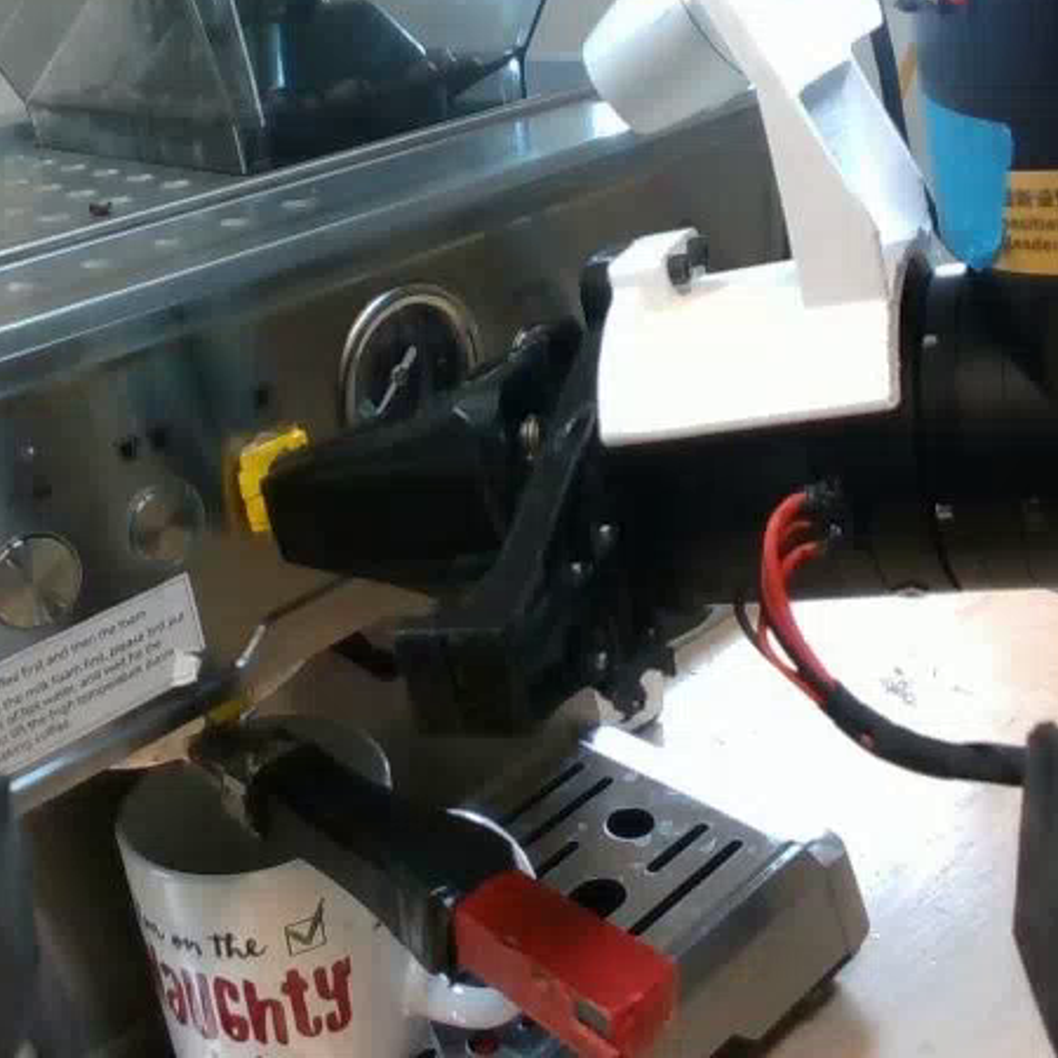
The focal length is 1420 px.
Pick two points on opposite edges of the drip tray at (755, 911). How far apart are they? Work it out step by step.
Real size ~ 13.7 cm
Edge pixels: (596, 732), (787, 1009)
Size in the image = sqrt((787 - 596)**2 + (1009 - 732)**2) = 336 px
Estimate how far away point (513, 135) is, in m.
0.371
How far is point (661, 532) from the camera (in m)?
0.287
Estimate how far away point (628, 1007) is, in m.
0.274
